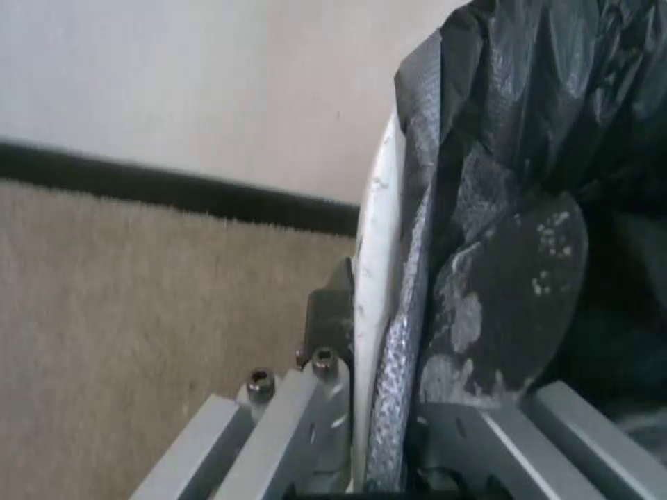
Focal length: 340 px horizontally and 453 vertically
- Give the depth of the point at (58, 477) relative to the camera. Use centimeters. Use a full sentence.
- The depth of the point at (58, 477) is 32.6 cm.
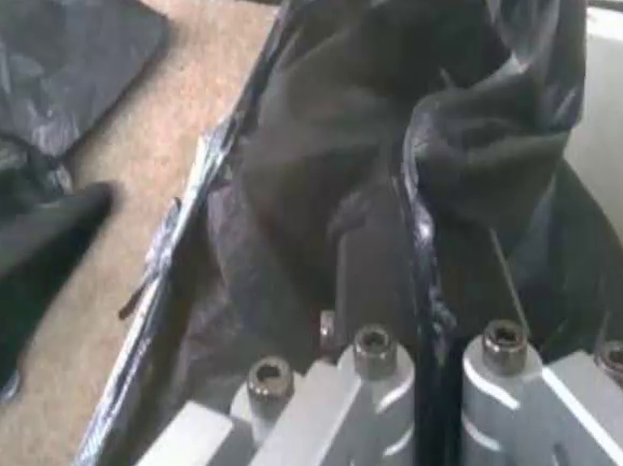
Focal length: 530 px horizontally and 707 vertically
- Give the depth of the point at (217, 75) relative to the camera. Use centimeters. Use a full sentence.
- The depth of the point at (217, 75) is 71.5 cm.
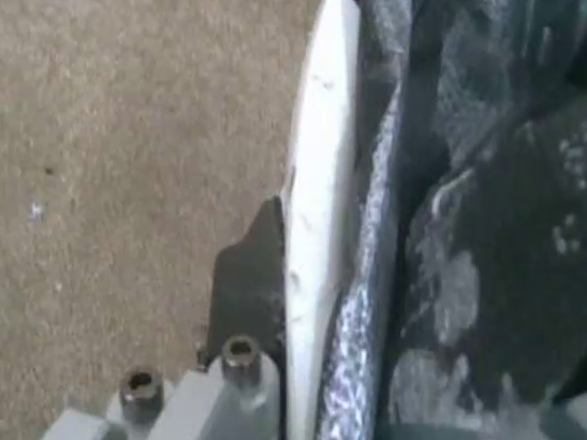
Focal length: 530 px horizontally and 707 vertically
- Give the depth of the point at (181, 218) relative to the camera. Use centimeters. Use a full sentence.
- The depth of the point at (181, 218) is 36.4 cm.
